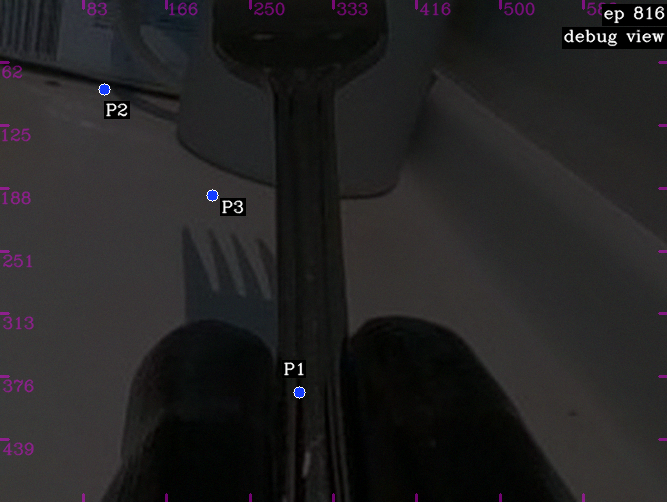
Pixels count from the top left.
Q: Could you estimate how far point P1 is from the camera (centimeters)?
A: 9.9 cm
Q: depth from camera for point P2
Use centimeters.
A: 36.7 cm
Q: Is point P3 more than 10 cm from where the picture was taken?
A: yep
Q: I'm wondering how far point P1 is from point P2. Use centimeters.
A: 28.9 cm
